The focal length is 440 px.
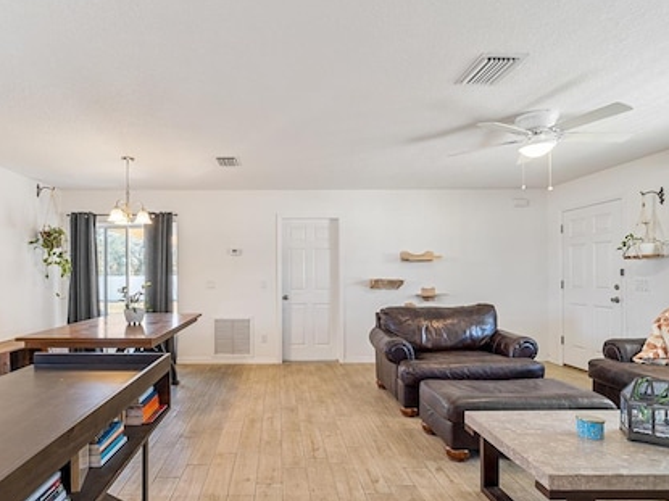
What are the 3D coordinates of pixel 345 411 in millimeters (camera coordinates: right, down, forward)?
(88, 1485, 3966)

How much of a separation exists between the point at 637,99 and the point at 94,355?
12.6 ft

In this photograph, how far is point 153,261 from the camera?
574 cm

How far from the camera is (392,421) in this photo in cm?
372

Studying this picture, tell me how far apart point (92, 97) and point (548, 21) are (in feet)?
8.80

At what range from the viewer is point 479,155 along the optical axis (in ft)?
15.4

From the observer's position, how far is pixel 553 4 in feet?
7.21

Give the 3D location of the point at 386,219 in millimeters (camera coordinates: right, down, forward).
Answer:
(694, -415, 6440)

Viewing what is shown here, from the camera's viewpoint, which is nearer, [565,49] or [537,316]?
[565,49]

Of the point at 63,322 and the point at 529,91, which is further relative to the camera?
the point at 63,322

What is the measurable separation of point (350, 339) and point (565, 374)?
2642 mm

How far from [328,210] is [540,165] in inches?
103

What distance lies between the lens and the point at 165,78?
104 inches

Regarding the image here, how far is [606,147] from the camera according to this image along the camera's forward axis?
15.4 ft

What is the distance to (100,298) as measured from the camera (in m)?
5.75

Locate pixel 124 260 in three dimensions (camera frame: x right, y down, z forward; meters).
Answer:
(-2.98, 0.14, 5.90)

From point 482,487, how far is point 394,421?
4.11ft

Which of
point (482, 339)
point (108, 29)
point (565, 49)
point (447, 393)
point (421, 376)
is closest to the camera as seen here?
point (108, 29)

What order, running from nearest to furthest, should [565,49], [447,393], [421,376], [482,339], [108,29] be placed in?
[108,29], [565,49], [447,393], [421,376], [482,339]

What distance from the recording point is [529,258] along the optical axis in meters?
6.66

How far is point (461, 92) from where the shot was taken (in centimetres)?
311

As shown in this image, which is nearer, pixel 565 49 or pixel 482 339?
pixel 565 49

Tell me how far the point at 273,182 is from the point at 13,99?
323cm
